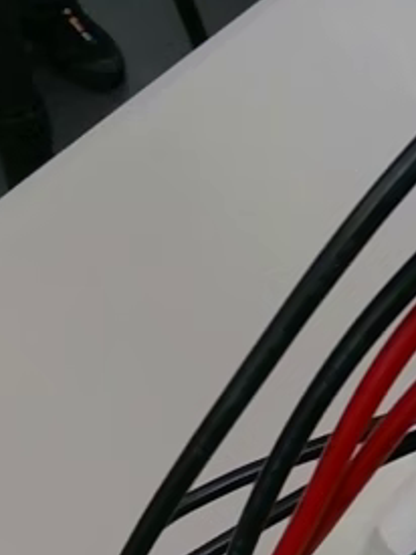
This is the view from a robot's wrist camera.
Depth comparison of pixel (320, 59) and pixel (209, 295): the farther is pixel (320, 59).
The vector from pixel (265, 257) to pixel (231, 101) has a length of 0.113 m.
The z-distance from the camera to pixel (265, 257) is 0.426 m.
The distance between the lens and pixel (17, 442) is 0.363 m.
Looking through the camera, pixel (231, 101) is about 0.488 m away.
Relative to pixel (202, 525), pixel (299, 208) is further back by 0.105 m.
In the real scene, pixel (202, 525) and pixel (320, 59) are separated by 0.302 m, point to point.
